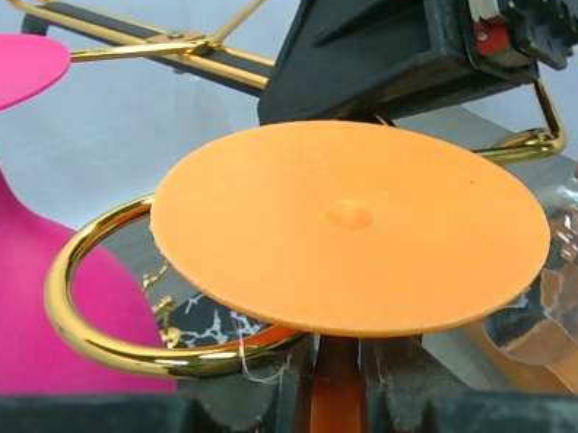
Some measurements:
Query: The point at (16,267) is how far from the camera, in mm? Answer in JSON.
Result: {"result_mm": 228}
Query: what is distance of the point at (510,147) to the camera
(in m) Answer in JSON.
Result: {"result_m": 0.163}
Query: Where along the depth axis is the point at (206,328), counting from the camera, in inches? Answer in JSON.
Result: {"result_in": 18.6}
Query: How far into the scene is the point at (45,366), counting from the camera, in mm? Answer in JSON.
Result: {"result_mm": 210}
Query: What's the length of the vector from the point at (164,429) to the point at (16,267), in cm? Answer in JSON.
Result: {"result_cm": 21.6}
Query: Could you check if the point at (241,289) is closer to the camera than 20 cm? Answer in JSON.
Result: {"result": true}
